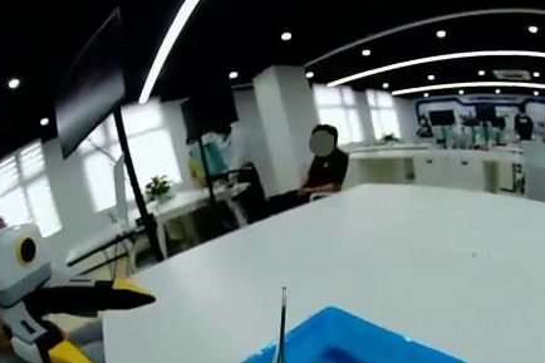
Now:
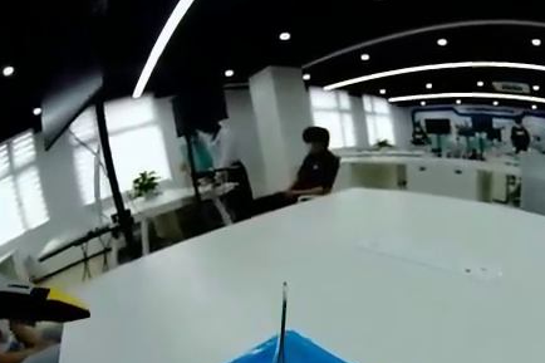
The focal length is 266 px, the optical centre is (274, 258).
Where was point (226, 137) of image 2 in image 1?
[238, 138]
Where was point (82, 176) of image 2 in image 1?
[92, 184]
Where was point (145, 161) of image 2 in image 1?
[155, 165]
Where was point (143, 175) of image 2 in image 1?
[155, 179]
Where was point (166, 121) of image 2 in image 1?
[175, 124]
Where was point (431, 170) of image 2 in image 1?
[437, 162]
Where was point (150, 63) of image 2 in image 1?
[155, 68]
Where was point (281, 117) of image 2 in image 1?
[288, 116]
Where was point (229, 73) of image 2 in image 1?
[233, 75]
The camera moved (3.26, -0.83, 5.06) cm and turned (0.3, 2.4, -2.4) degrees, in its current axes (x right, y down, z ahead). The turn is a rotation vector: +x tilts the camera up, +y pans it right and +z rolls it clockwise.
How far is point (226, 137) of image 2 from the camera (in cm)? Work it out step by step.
In image 1: (238, 138)
Lens distortion: too large to triangulate
Estimated depth ≈ 223.3 cm
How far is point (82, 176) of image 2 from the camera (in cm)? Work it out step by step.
In image 1: (92, 184)
Lens distortion: too large to triangulate
Estimated depth ≈ 296.6 cm
